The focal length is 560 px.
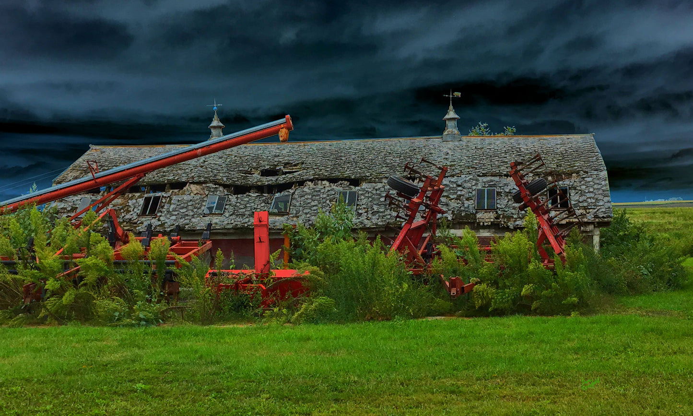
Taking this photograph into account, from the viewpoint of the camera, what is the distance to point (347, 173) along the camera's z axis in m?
22.3

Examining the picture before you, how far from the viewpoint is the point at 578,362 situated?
805cm

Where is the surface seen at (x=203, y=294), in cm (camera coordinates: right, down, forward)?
(-296, 178, 1162)

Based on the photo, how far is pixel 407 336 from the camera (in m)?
9.87

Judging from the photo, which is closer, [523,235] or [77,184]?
[523,235]

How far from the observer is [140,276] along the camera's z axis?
12141 mm

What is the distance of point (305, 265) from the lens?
1259cm

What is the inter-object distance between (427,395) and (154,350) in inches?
182

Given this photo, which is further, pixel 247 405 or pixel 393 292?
pixel 393 292

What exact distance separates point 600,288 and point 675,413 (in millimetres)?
8311

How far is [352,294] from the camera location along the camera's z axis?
1165cm

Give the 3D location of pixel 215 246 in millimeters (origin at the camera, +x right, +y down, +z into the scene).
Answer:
(-4741, 1407, 20422)

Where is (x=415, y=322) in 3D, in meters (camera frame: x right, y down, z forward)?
(1.34, 2.21, 10.92)

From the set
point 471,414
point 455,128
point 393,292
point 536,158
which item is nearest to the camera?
point 471,414

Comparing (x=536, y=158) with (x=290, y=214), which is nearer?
(x=536, y=158)

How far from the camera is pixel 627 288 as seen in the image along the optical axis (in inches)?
589

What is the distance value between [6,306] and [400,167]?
14.5 m

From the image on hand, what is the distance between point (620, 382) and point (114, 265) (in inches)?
406

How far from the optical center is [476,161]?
74.8ft

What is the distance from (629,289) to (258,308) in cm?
987

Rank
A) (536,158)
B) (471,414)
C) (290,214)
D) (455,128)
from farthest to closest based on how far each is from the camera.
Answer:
(455,128), (290,214), (536,158), (471,414)

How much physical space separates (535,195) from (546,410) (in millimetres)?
8909

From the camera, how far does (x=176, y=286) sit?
12938mm
